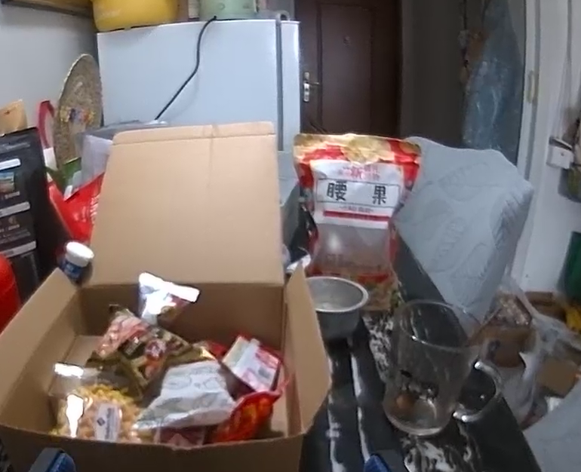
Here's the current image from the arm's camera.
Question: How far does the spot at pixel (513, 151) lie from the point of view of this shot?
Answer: around 1972 millimeters

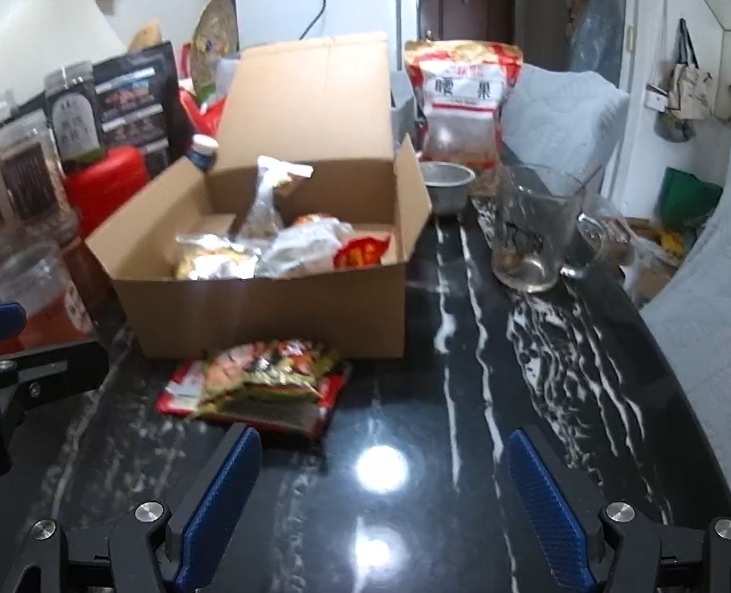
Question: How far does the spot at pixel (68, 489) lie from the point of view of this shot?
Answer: around 216 millimeters

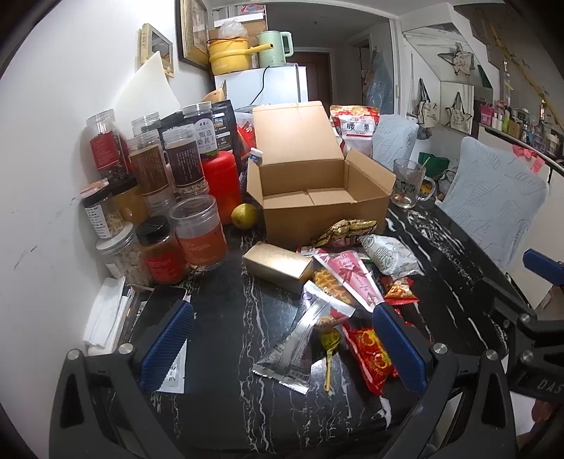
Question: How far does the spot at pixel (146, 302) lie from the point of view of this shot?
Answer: around 302 millimeters

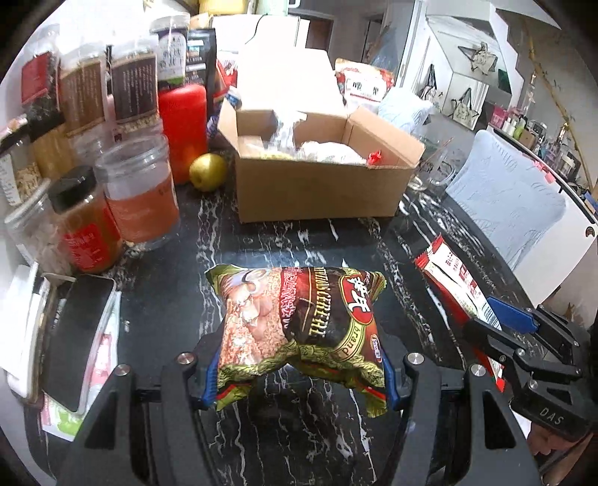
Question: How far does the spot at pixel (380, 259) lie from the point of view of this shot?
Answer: around 267 millimeters

